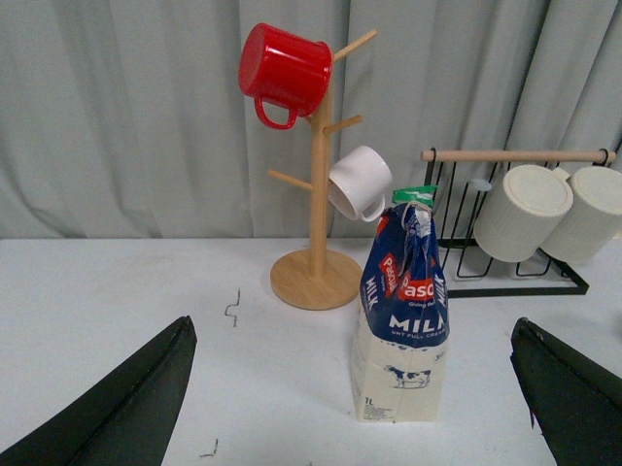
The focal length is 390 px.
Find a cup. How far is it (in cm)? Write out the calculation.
Pixel: (360, 179)
Endpoints: (337, 209), (384, 162)
Size in the image = sqrt((384 - 337)**2 + (209 - 162)**2) = 66 px
Actual size ~ 8.0 cm
Distance from the camera = focal length * actual size / size in the image = 390 * 8.0 / 66 = 47.3 cm
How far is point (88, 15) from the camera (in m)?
0.430
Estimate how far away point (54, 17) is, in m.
0.418
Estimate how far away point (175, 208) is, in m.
0.565
